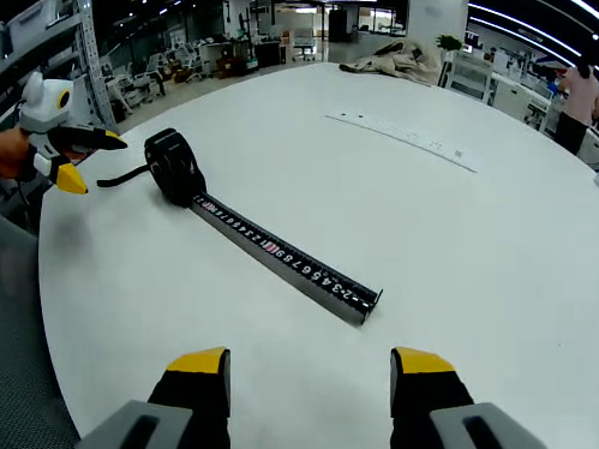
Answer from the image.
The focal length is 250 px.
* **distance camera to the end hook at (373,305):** 0.184m.
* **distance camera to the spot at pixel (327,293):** 0.190m.
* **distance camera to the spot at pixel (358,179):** 0.315m.
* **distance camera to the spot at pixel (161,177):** 0.276m.
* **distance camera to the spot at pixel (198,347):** 0.173m.
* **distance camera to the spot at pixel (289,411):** 0.139m.
